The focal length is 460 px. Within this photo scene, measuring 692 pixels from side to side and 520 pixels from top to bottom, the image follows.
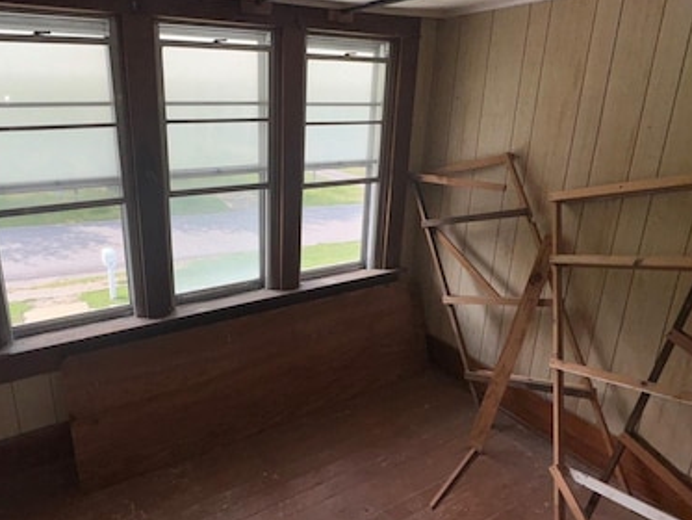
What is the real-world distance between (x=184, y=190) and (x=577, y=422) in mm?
2324

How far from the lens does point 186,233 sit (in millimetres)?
2321

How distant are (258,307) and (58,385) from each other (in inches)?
42.1

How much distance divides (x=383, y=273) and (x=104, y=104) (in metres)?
1.92

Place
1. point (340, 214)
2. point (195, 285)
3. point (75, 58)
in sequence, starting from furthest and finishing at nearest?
point (340, 214) > point (195, 285) > point (75, 58)

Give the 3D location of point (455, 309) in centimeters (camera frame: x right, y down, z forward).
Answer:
(65, 30, 307)

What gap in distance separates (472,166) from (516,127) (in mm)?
304

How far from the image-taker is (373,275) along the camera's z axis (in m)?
3.03

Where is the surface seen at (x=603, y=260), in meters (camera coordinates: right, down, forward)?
(1.00, 0.00, 2.03)

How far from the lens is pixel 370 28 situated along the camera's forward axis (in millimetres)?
2555

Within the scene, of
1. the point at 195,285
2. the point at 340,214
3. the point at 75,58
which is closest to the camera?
the point at 75,58

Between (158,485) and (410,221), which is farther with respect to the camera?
(410,221)

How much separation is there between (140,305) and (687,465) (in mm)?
2546

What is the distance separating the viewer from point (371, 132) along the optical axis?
2.92 m

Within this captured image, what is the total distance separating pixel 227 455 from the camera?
2.31m

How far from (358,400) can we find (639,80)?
6.94ft

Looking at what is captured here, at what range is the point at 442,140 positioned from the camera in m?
2.93

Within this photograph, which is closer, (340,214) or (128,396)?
(128,396)

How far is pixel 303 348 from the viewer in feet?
8.71

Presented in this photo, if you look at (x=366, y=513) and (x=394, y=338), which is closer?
(x=366, y=513)

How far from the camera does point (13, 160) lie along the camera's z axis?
174 cm

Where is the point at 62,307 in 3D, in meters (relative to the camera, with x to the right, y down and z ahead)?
(-1.39, 0.23, 2.05)

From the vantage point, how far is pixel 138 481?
2.08m
